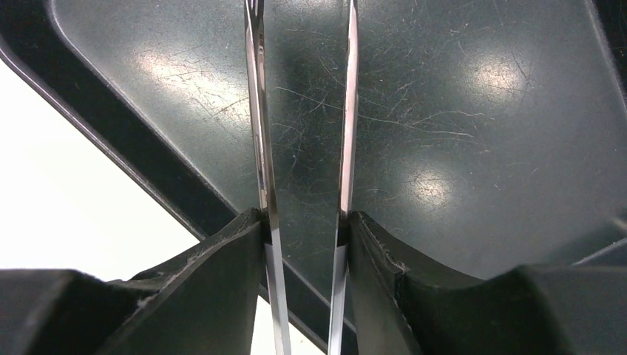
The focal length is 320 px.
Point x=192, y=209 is 1.8 centimetres above the work surface.
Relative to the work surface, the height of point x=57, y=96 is 2.4 centimetres.
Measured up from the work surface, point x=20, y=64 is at 2.4 centimetres.
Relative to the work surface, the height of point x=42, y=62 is 1.7 centimetres.
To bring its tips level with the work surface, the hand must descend 4.4 centimetres.
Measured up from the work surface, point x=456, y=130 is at 0.0 centimetres.
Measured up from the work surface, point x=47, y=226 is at 0.0 centimetres.
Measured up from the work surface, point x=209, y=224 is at 1.8 centimetres.
